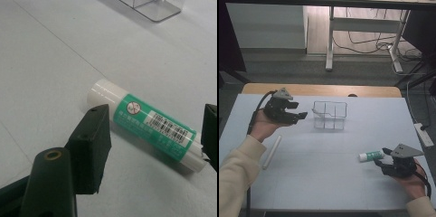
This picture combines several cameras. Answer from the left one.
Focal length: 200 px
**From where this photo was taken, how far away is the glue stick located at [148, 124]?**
13.6 cm

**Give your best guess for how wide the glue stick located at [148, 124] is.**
2.3 cm

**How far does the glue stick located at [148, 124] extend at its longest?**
9.5 cm

